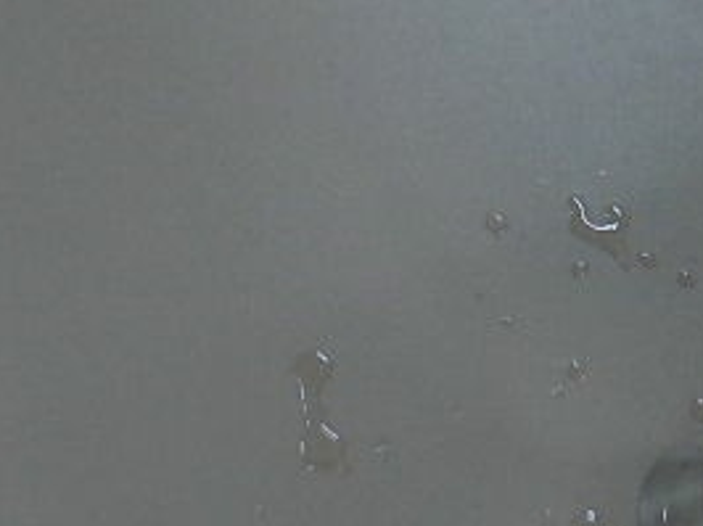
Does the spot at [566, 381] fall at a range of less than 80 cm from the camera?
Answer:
yes
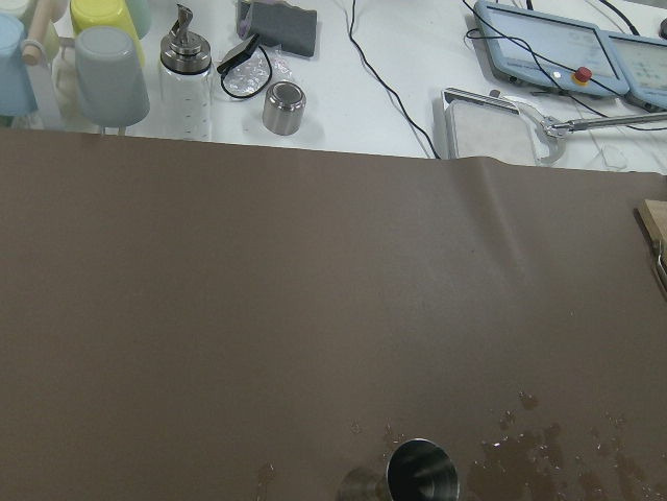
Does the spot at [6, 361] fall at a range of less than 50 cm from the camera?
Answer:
yes
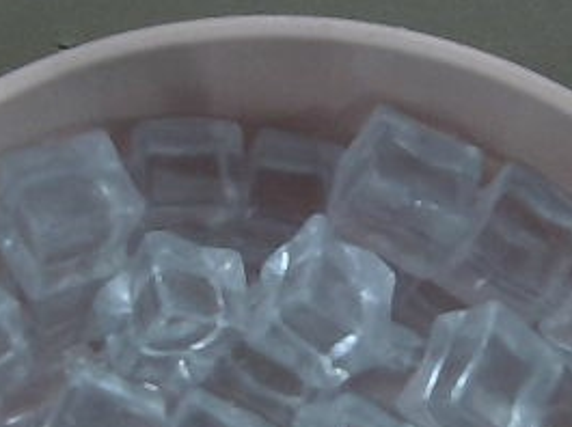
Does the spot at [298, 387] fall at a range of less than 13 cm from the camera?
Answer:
no
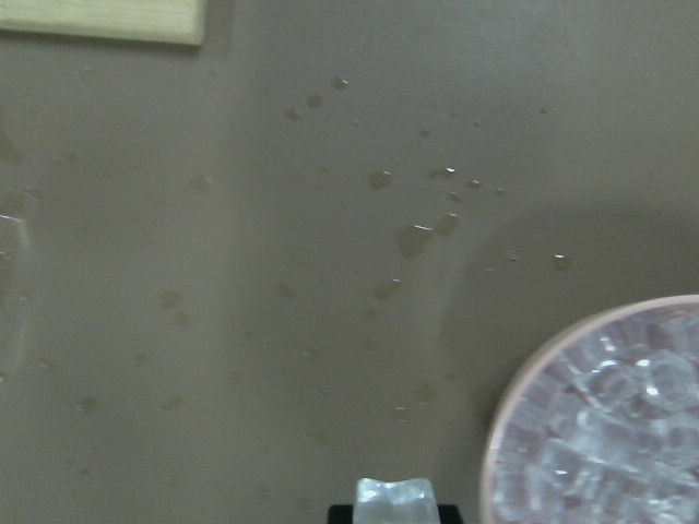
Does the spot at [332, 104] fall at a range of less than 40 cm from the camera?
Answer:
yes
